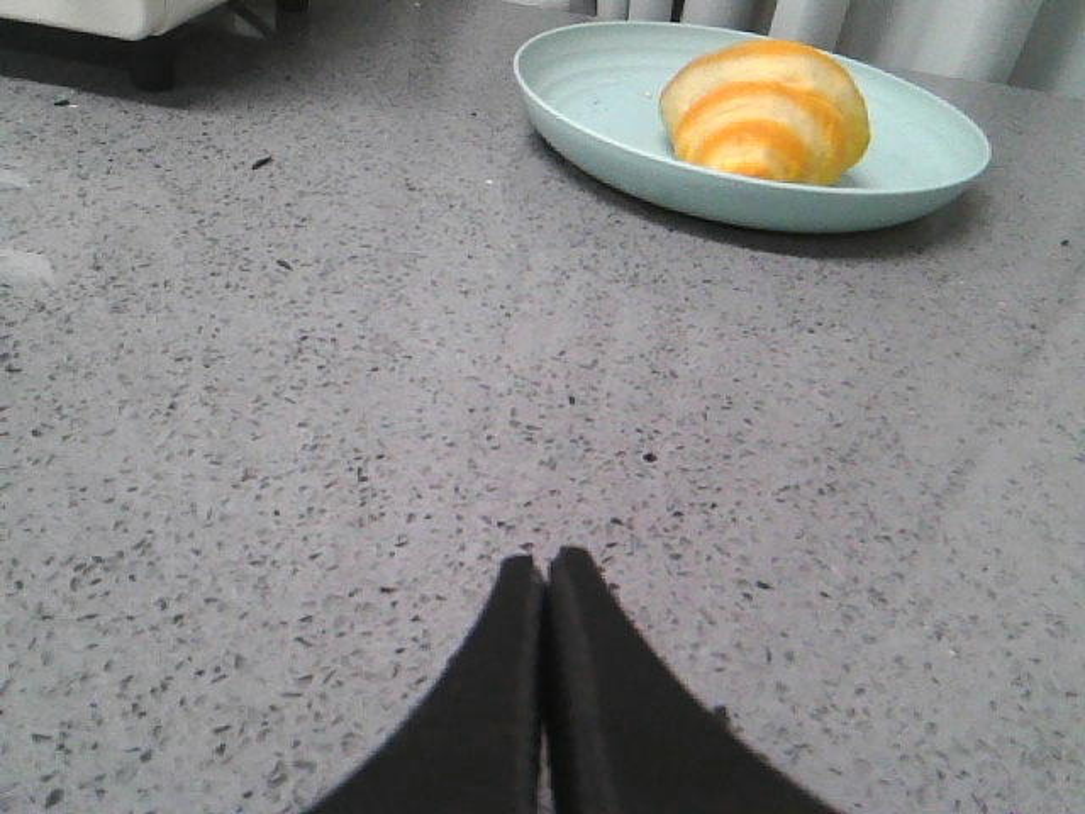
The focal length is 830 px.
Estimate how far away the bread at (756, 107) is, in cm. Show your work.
True size ≈ 8.1 cm
Edge pixels: (661, 95), (866, 121)
Size in pixels = √((866 - 661)² + (121 - 95)²) = 207 px
Distance = focal length · true size / size in pixels = 830 · 8.1 / 207 = 32.5 cm
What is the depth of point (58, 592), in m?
0.154
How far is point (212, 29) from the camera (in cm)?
41.3
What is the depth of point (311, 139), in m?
0.325
